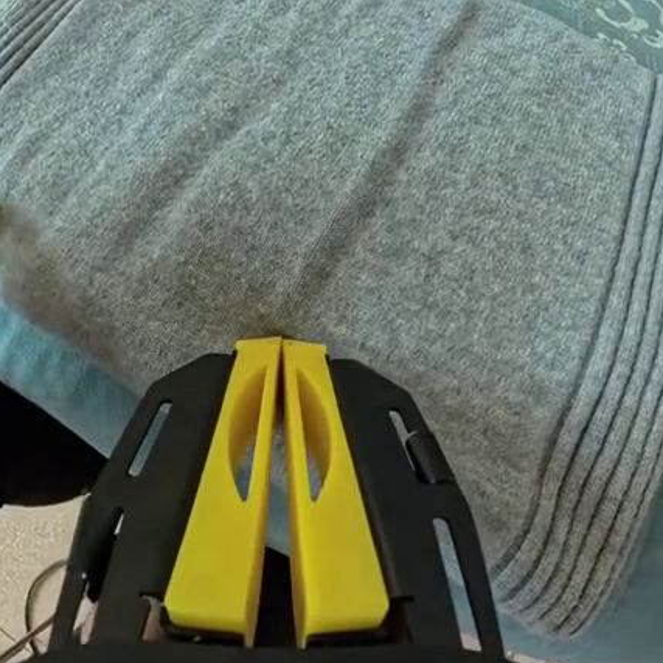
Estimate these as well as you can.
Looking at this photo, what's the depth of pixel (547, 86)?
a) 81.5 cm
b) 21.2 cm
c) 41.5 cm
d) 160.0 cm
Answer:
b
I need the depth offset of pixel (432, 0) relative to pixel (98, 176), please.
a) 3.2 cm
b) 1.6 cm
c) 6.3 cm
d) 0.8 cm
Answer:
a
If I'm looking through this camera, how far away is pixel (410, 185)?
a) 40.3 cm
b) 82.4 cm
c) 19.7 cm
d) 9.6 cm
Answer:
c
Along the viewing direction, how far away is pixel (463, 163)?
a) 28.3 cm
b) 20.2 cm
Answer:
b
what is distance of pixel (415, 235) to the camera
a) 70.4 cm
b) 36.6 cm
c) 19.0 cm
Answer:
c
